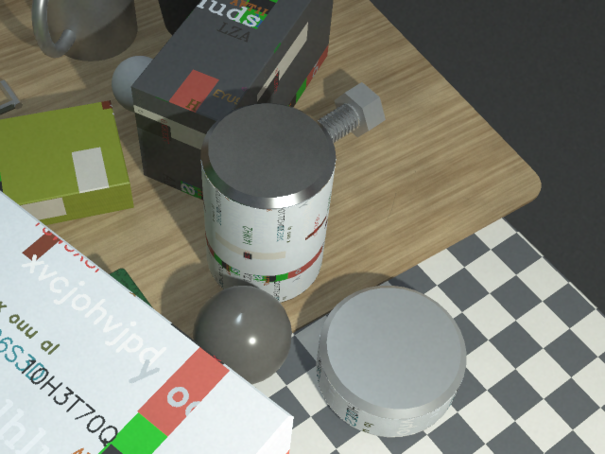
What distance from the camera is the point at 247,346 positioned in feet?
1.61

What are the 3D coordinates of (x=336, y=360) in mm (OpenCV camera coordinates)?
(19, 75, 510)

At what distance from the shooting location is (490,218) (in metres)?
0.61

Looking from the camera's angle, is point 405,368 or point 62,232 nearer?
point 405,368

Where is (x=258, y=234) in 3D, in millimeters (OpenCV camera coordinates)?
(-24, 4, 496)

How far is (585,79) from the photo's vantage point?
6.244 ft

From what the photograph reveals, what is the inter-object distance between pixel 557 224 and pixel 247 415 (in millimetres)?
1555

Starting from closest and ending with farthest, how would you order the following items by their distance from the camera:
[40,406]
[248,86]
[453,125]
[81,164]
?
[40,406] → [248,86] → [81,164] → [453,125]

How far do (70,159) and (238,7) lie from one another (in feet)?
0.48

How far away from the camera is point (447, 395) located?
1.653 ft

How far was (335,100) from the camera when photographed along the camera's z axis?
2.108 ft

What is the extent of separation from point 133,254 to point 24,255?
350mm

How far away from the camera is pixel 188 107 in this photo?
536 mm

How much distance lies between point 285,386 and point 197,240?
0.380ft

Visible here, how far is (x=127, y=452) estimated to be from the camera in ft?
0.67

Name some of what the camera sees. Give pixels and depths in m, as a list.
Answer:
- box [223,77]: 0.551 m

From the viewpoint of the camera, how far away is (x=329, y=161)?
1.613 feet
